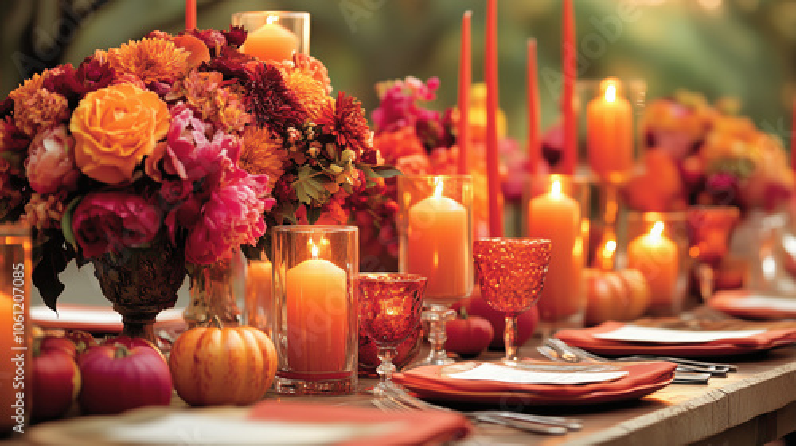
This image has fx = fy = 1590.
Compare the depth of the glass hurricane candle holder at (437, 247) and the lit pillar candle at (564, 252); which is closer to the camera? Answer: the glass hurricane candle holder
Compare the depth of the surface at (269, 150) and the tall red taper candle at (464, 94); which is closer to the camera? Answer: the surface at (269, 150)
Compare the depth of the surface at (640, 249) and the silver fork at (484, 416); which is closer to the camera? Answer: the silver fork at (484, 416)
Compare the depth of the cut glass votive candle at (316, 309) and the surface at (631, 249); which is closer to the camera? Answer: the cut glass votive candle at (316, 309)
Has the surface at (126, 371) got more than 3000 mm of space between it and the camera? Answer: no
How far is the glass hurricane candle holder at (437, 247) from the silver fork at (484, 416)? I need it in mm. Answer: 303 mm
